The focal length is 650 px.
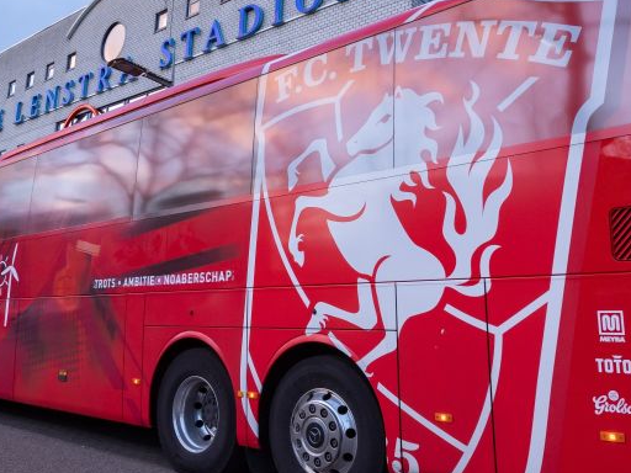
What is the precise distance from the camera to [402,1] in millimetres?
14729

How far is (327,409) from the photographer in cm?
442

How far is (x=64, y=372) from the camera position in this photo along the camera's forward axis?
6908 millimetres

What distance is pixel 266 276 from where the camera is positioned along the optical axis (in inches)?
195

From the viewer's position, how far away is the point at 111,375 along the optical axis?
6.28 metres

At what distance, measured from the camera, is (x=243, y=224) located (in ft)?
17.0

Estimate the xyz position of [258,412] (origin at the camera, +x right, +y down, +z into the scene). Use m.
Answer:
(-0.42, 1.29, 4.85)

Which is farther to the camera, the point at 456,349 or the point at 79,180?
the point at 79,180

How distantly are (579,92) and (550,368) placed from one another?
151 centimetres

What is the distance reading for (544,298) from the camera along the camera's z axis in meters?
3.58

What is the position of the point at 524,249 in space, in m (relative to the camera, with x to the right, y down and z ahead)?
(1.16, 0.07, 3.68)

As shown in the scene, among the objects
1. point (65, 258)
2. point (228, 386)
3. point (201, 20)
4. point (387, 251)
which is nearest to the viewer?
point (387, 251)

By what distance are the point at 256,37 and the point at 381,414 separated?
49.4 feet

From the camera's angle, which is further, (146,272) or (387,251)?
(146,272)

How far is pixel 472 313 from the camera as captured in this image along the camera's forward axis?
12.7 feet

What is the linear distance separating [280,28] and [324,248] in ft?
45.0

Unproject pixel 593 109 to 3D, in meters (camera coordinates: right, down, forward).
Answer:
(1.50, -0.69, 3.56)

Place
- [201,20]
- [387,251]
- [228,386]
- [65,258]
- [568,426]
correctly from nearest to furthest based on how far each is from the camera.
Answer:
[568,426], [387,251], [228,386], [65,258], [201,20]

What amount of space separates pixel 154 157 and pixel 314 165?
2.11 metres

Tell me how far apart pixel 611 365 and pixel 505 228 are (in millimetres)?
906

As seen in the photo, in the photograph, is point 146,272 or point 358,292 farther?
point 146,272

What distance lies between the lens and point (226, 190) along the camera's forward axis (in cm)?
543

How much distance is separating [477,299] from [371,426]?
108cm
